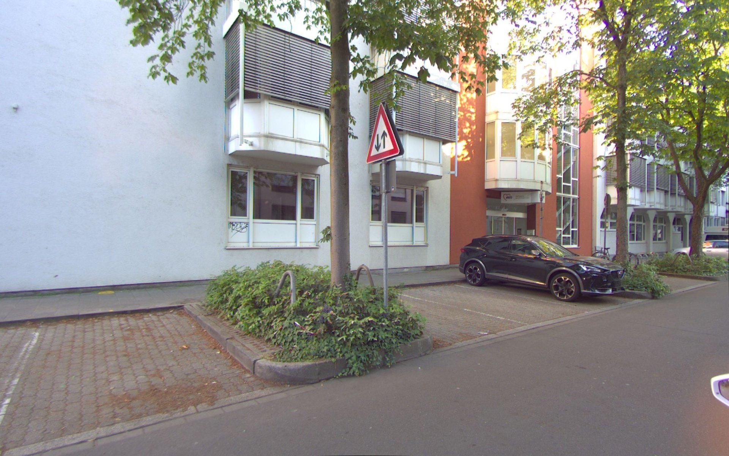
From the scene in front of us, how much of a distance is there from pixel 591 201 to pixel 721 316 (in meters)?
17.6

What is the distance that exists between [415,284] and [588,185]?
59.1ft

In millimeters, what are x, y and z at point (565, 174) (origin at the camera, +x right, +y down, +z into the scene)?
(12814, -3501, 24121)

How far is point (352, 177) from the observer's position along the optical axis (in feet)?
39.9

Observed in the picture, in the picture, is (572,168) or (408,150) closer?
(408,150)

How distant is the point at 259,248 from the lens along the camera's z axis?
33.9ft

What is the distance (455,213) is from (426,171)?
3.59 m

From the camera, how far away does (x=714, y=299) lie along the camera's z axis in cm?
916

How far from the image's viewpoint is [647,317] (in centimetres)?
697

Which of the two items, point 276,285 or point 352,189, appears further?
point 352,189

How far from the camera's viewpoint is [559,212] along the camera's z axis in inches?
832

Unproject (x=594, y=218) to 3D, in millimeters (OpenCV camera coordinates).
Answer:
(13961, -724, 23021)

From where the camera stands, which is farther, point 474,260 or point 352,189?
point 352,189

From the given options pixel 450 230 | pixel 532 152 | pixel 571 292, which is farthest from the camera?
pixel 532 152

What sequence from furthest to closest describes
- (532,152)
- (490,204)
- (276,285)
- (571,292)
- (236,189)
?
(490,204) → (532,152) → (236,189) → (571,292) → (276,285)

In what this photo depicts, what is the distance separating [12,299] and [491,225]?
19919mm

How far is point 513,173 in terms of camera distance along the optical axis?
16.3 meters

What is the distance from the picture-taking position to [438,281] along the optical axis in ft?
36.5

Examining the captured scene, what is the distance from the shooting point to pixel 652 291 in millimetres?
9908

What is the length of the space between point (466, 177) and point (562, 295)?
25.6ft

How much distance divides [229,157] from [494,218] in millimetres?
15769

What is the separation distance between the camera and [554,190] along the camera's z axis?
20671 millimetres

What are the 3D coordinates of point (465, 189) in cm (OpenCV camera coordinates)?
(421, -170, 1602)
